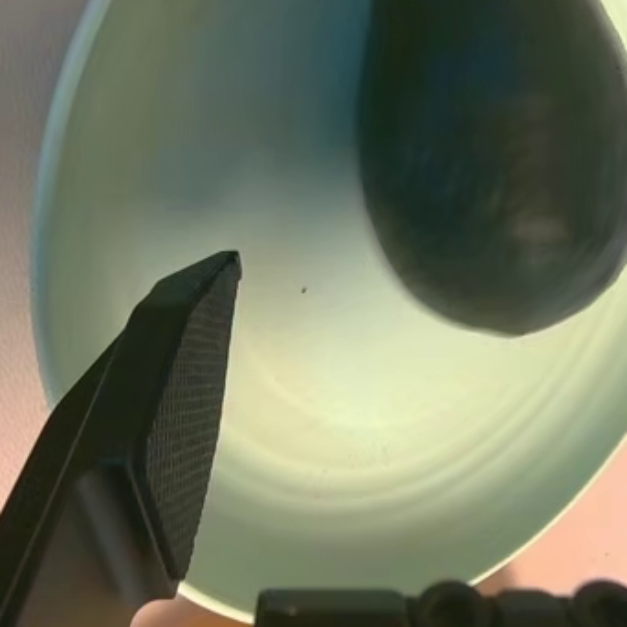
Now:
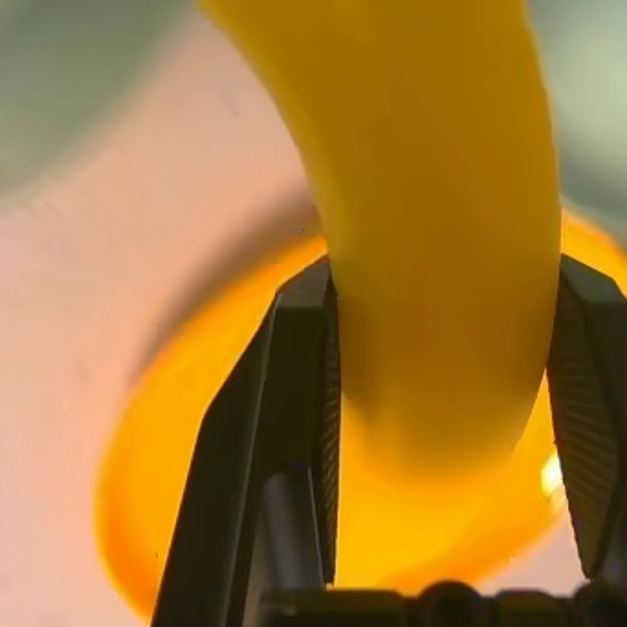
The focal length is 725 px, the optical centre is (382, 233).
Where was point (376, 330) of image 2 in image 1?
out of view
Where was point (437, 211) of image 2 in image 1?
out of view
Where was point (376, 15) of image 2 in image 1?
out of view
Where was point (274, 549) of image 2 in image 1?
on the gripper
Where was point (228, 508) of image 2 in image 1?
on the gripper
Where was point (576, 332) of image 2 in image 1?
on the gripper
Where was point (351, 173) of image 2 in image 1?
out of view
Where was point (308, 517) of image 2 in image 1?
on the gripper
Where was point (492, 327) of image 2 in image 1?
out of view
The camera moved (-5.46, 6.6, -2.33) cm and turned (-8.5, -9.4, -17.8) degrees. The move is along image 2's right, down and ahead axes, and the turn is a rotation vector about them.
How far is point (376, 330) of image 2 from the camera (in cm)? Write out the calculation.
Match in image 1: out of view, so can't triangulate
Estimated depth ≈ 10.8 cm
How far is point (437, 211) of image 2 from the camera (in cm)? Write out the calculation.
Match in image 1: out of view, so can't triangulate
Estimated depth ≈ 9.6 cm
